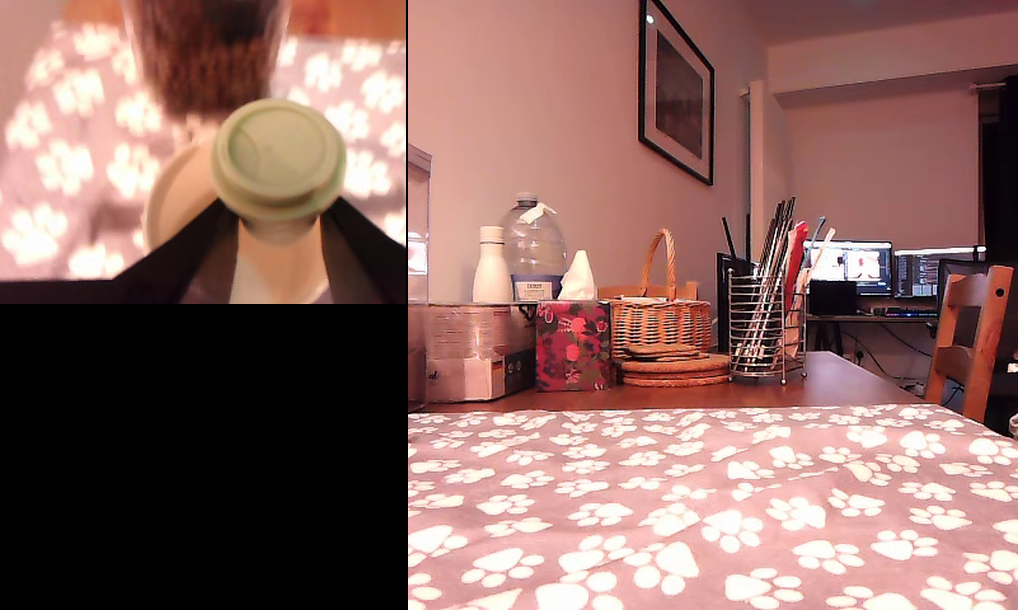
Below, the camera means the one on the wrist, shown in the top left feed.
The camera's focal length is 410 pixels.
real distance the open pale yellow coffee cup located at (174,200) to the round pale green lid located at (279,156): 100 mm
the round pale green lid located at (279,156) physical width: 33 mm
